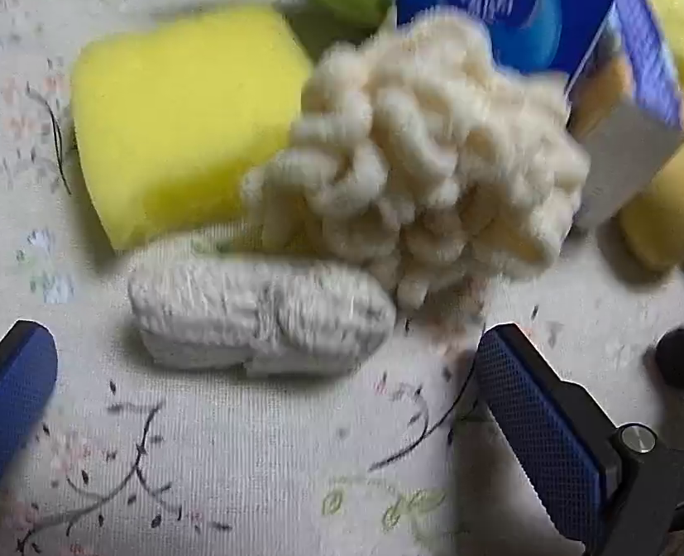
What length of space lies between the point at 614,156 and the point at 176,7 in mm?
162

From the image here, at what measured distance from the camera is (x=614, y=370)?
128mm

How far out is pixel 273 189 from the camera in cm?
10.0

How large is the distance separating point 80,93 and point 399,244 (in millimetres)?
94

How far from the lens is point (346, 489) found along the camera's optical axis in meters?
0.106

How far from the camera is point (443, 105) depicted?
0.085 metres

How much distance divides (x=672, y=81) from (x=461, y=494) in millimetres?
113

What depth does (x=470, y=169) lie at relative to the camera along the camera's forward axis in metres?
0.090

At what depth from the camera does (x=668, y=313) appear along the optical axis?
0.449ft

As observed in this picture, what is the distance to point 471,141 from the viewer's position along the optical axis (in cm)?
8.7

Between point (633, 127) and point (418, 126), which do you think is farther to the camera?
point (633, 127)

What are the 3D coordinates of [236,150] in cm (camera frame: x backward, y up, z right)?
(-11.9, 3.1, -2.5)

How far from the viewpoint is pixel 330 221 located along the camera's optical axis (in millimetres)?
100

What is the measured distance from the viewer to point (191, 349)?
0.334ft

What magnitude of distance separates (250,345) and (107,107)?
74 millimetres

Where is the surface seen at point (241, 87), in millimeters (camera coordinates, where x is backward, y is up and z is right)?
(-126, 50, -26)

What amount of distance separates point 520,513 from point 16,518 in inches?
4.45

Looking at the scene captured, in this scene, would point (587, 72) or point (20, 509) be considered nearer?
point (20, 509)

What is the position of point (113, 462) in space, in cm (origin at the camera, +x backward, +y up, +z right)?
(-10.0, -4.3, -4.8)

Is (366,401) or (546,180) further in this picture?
(366,401)

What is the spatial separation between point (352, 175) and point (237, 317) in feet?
0.116
